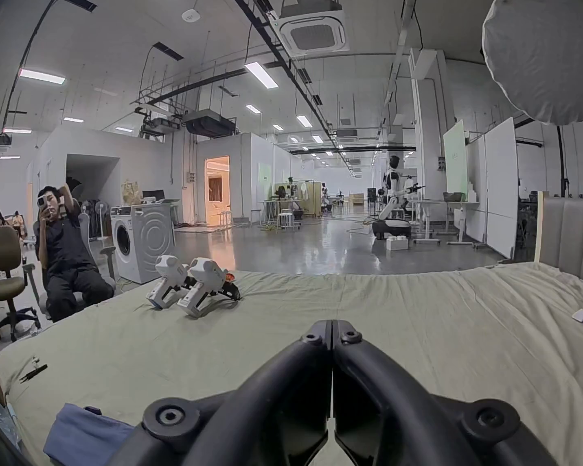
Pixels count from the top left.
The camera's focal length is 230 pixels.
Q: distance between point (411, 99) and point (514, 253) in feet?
19.0 ft
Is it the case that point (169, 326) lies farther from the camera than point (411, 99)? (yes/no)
no
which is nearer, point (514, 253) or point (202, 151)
point (514, 253)
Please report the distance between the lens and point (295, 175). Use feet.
24.5 ft
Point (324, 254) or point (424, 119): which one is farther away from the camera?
point (424, 119)
